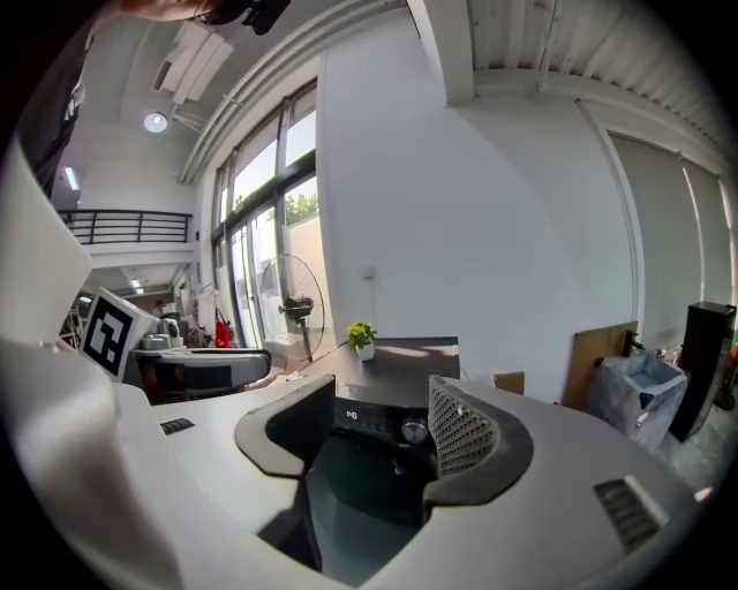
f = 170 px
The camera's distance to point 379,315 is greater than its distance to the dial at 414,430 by 88.9 cm.
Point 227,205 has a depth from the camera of 269.0 cm.
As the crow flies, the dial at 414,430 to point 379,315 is 90.9 cm.
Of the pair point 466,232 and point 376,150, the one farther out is point 376,150.
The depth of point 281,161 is 195.3 cm.
